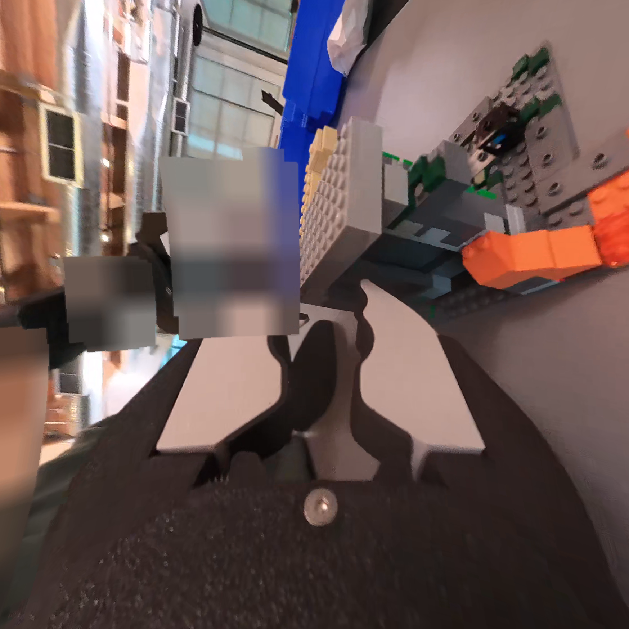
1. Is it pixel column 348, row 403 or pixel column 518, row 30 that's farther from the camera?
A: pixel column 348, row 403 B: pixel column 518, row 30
A
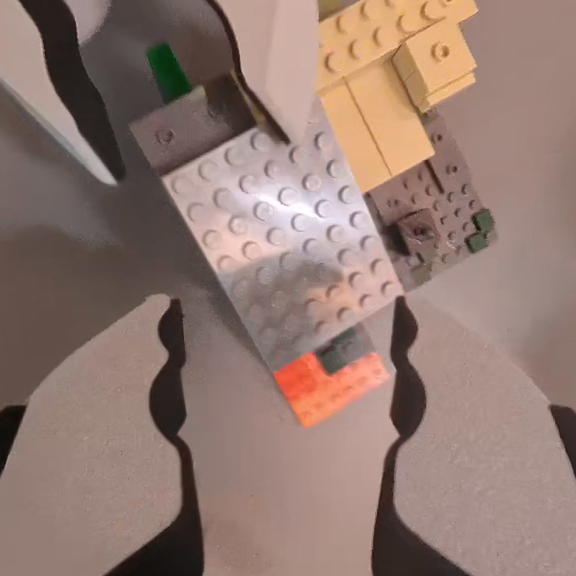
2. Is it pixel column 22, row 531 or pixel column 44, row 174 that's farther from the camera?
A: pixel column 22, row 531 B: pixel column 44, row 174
B
